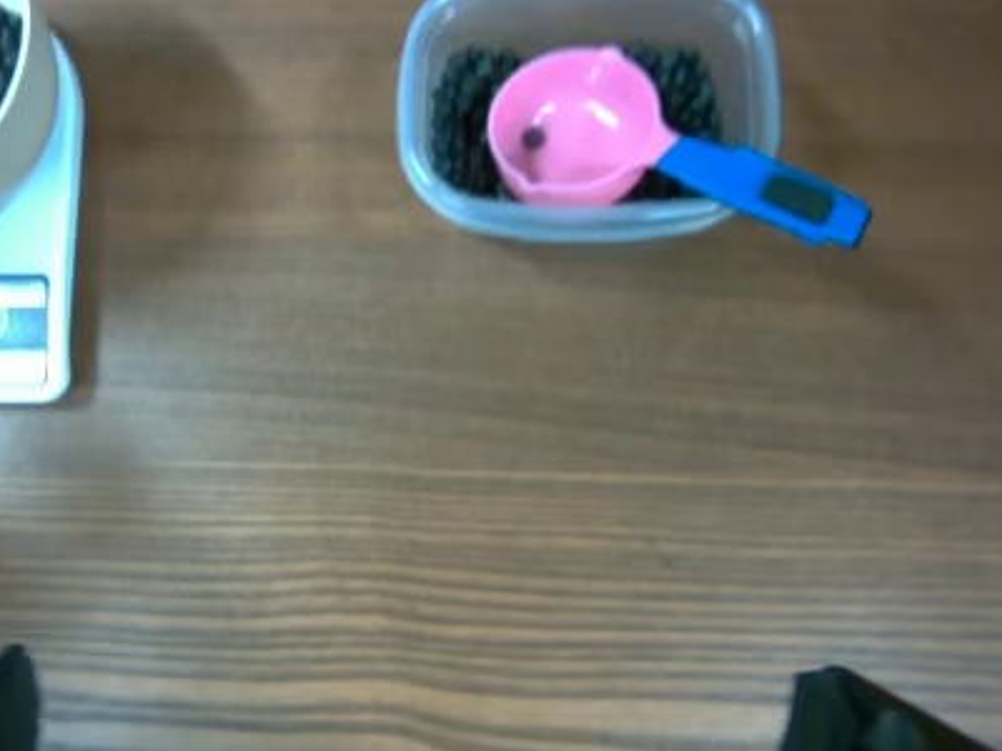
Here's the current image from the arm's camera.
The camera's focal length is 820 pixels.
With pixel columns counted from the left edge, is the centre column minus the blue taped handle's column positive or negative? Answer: negative
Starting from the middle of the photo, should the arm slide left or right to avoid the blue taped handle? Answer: left
